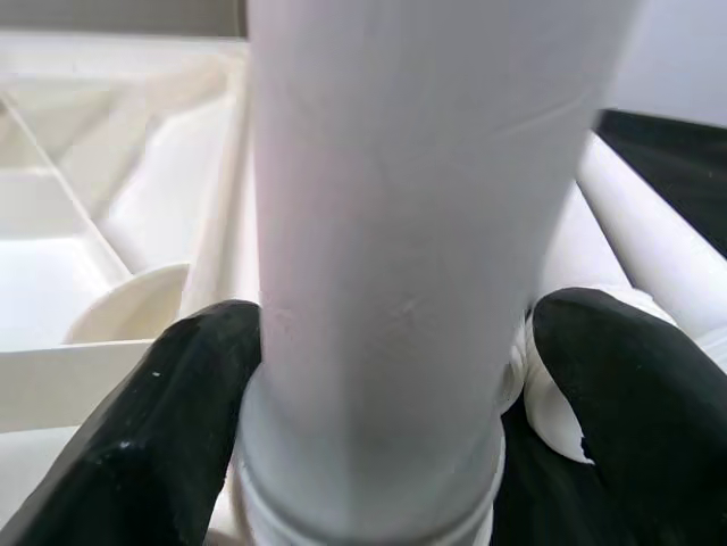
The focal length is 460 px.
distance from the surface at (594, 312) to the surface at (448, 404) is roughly 3.6 cm
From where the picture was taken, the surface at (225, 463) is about 6.9 cm away.
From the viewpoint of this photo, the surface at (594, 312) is 7.9 cm away.
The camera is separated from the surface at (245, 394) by 7.0 cm.
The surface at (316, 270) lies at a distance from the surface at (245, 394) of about 2.8 cm.
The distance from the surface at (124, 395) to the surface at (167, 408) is 0.7 cm.
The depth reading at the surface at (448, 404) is 6.0 cm.
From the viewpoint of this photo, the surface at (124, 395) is 6.6 cm away.
